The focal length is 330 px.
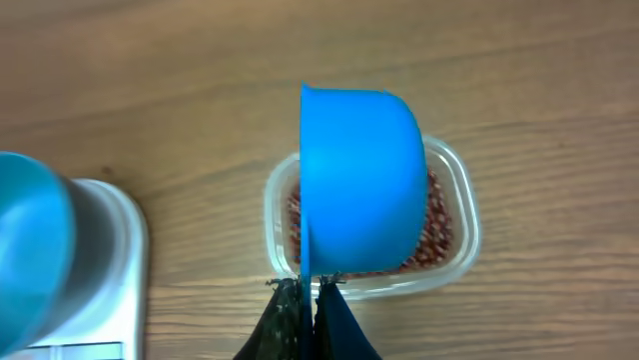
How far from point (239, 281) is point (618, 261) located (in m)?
0.34

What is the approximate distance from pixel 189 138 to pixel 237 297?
0.18 metres

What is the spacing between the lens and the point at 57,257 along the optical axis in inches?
12.04

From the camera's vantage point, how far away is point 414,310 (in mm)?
287

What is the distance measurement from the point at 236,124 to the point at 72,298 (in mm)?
215

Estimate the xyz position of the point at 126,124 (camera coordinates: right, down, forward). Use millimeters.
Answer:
(-226, -64, 382)

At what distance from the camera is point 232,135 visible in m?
0.36

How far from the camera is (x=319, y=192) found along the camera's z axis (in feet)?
0.28

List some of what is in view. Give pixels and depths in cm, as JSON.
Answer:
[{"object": "small blue scoop", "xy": [359, 180], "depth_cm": 8.8}, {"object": "bowl", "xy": [30, 251], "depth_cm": 31.1}]

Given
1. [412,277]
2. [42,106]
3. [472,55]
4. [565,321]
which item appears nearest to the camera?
[412,277]

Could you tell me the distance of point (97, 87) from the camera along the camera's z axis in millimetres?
404

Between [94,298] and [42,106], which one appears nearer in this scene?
[94,298]

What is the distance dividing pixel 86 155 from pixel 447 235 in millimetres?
402

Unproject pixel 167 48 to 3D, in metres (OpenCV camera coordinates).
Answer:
(-0.188, -0.163, 0.404)

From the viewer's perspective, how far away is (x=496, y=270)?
28.5 centimetres

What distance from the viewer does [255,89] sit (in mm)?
370

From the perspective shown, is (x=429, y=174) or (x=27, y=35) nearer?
(x=429, y=174)

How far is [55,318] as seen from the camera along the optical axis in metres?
0.24
